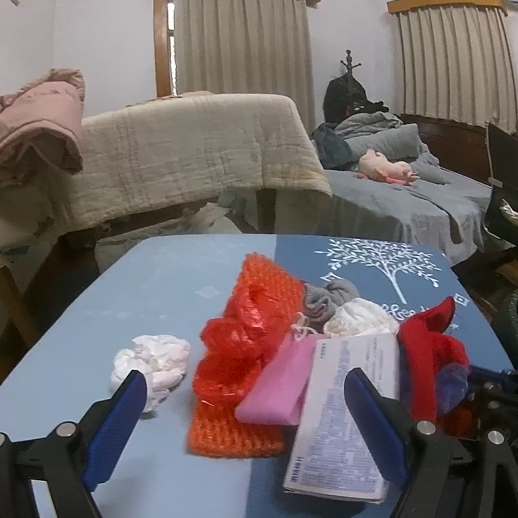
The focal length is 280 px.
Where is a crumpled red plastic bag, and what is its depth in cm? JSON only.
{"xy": [236, 349], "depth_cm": 17.7}
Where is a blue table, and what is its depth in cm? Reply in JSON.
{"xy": [164, 493], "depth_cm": 14.4}
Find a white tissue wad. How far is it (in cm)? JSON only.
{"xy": [151, 362], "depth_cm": 21.1}
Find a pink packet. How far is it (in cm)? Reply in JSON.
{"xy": [277, 385], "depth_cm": 16.9}
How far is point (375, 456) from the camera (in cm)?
7.6
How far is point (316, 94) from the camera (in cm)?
234.7
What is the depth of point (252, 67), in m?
1.973
